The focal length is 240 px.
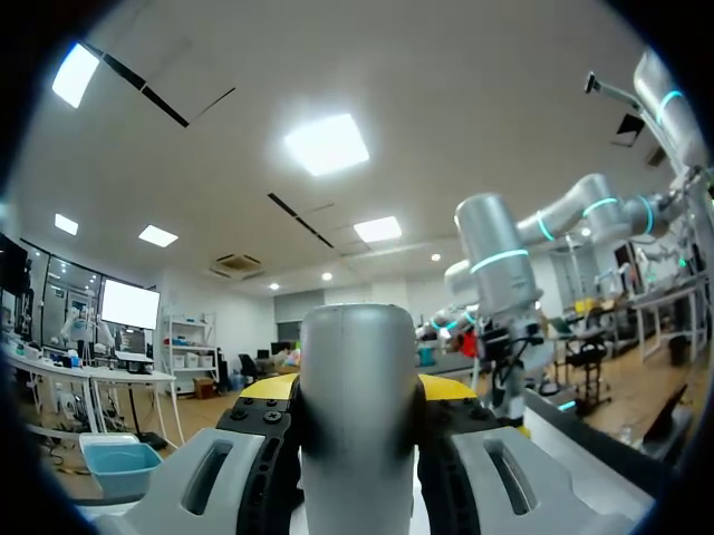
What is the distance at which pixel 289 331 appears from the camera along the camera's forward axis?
5515 mm

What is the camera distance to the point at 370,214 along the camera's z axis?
311.4cm

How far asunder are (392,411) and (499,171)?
3.00 metres

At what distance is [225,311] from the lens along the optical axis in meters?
4.74

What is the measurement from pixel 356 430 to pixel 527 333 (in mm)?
287

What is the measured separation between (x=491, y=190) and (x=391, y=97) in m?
1.91

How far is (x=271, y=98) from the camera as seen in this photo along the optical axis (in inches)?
50.68

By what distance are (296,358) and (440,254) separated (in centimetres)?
340.2

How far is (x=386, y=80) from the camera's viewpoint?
1.27 m

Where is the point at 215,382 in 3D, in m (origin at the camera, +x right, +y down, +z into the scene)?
(-2.945, 2.149, 3.730)

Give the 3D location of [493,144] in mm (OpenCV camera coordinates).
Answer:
(1332, -1342, 1859)

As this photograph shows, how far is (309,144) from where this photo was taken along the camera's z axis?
1.73 metres

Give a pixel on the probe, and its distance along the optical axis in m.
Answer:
[357, 380], 0.075 m

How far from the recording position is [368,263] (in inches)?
182.07

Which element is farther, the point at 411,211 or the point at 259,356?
the point at 259,356

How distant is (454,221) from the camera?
342.3 centimetres

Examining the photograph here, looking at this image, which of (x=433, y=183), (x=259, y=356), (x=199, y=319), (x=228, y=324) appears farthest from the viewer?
(x=259, y=356)

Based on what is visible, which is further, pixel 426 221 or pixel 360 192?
pixel 426 221
